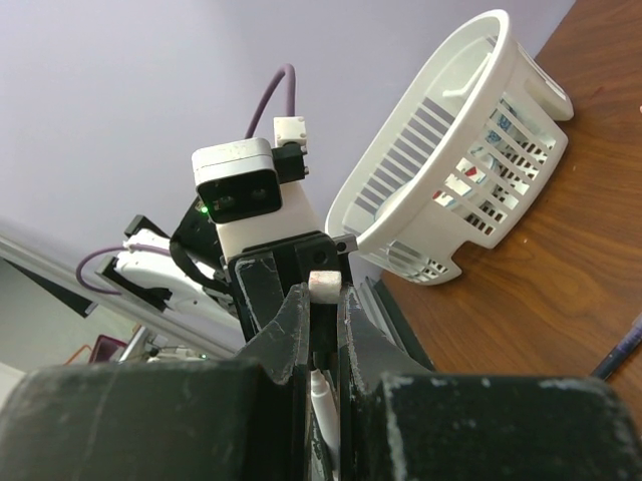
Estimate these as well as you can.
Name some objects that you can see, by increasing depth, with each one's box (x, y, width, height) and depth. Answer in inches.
dark marker pen: [591, 314, 51, 66], 12.0 in
white plastic basket: [326, 10, 247, 275], 17.3 in

